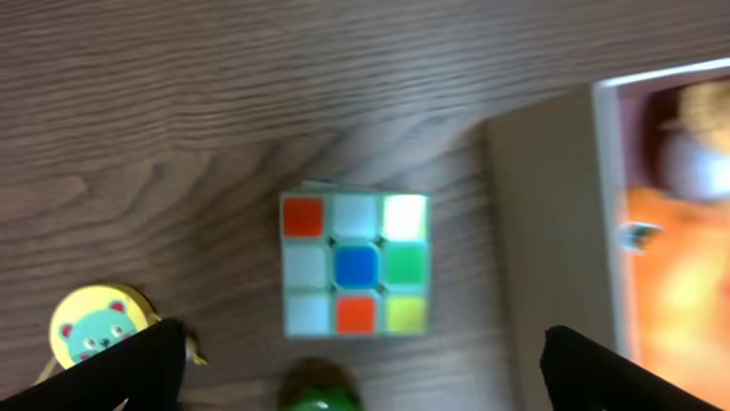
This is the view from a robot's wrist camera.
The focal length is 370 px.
[request] Is the pointing axis of your fingers within 2 inches of the yellow bear-face toy? Return JSON.
[reply] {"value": false}
[request] how far forward must the claw go to be level with the yellow bear-face toy
(Unit: inches) Return JSON.
[reply] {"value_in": 2.7}
